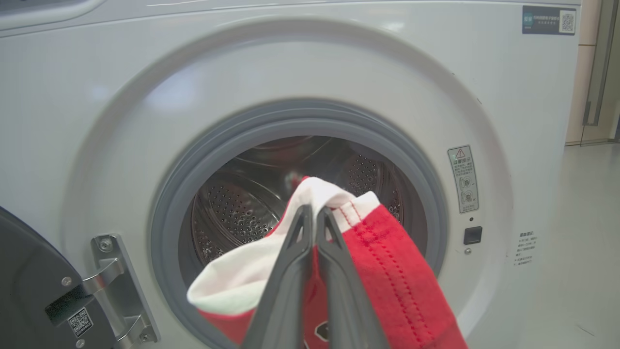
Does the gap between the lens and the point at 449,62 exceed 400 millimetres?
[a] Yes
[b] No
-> b
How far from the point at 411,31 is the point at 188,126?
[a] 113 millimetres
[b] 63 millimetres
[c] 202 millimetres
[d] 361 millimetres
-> c
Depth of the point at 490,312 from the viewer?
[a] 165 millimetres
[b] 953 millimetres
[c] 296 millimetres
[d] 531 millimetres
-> c
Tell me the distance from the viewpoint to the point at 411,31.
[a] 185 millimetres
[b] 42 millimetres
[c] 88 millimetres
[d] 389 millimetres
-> a
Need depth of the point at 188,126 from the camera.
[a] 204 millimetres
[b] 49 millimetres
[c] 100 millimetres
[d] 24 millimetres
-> a
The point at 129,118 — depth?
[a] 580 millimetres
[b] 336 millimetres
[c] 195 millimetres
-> c
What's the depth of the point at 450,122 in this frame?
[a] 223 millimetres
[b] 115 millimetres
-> a
